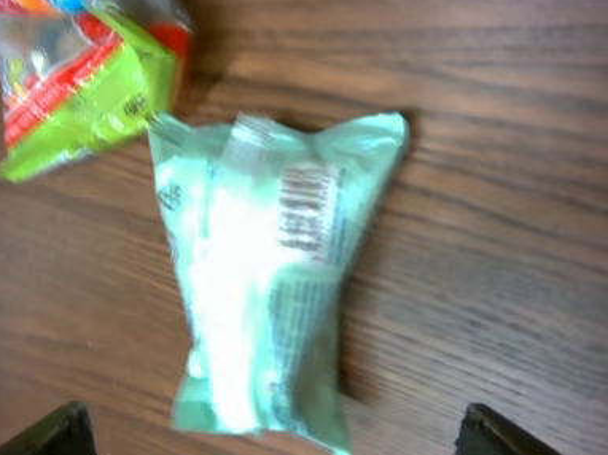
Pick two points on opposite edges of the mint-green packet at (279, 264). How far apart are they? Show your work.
Physical span ≈ 10.0 cm
Opposite edges: (278, 124), (282, 430)
Span in the image = √((282 - 278)² + (430 - 124)²) = 306 px
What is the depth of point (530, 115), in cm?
14.0
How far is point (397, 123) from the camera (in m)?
0.15
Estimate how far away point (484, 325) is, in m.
0.17
